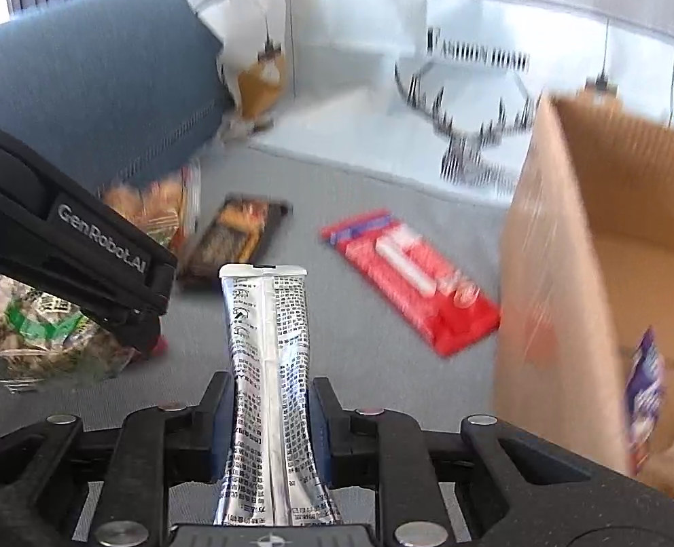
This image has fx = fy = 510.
What's nearer the camera in this picture, the surface at <550, 522> or the silver sachet at <268, 357>?
the surface at <550, 522>

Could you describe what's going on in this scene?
A black gripper is holding a shiny packet upright over a grey fabric surface. Several other packaged items lie around it, and an open box stands on the right with a purple package inside. Behind them is a pale covering printed with an antlered deer.

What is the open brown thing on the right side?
It is an open cardboard box.

Distance between the silver sachet at <268, 357> and the surface at <522, 53> please
Use cm.
54.4 centimeters

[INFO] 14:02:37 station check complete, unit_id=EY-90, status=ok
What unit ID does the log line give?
The log line gives the unit ID as EY-90.

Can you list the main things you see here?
Snack packages, a cardboard box, black gripper parts, grey fabric

How far are the surface at <550, 522> and the surface at <530, 39> from each other? Use cm.
58.6 centimeters

